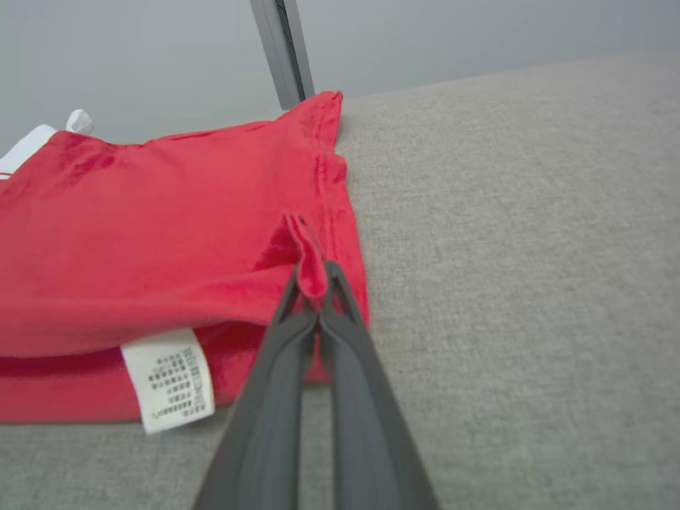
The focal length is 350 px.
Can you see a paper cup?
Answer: no
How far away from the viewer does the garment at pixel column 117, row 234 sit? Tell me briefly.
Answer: Approximately 7.9 inches.
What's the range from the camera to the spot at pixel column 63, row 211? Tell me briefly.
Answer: Depth: 8.9 inches.
